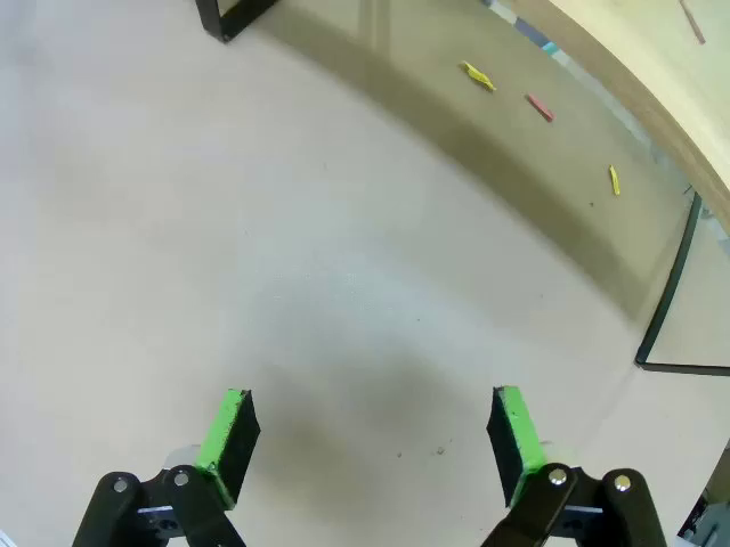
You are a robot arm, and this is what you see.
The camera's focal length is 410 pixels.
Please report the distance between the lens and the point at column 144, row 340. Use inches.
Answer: 8.9 in.
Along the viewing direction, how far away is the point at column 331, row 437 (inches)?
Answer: 9.3 in.
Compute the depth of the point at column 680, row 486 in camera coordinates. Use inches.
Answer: 10.6 in.
